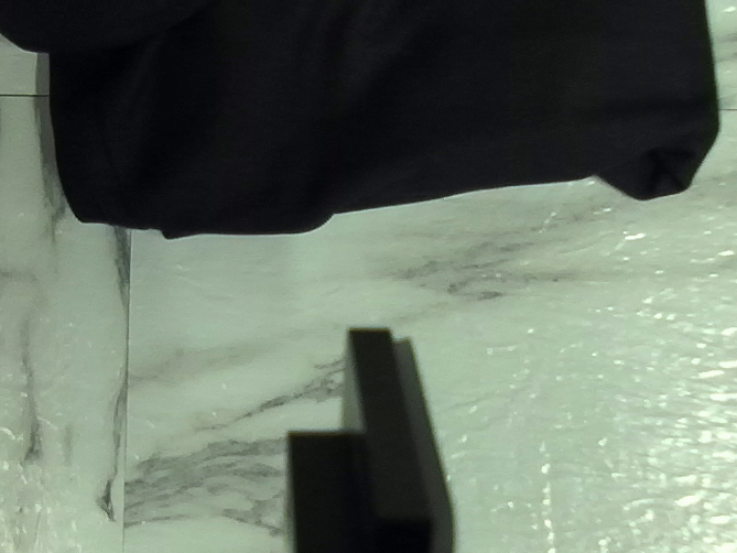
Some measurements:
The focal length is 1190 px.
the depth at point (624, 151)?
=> Around 37 centimetres.
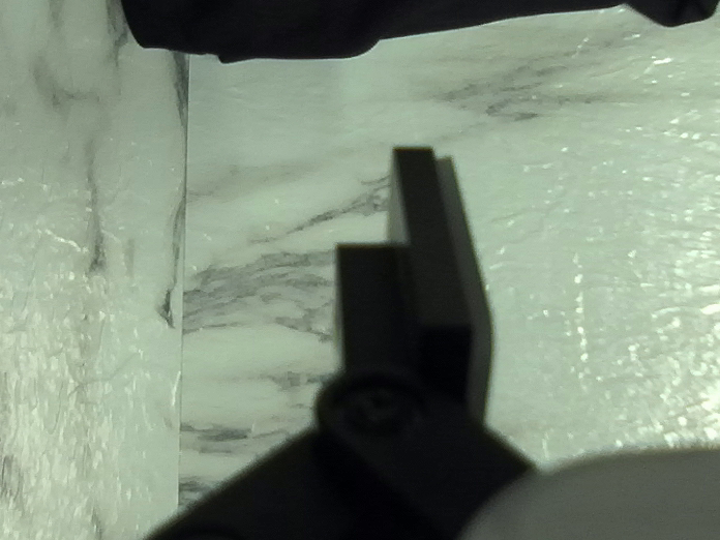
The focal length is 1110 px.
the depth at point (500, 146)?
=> Around 37 centimetres.
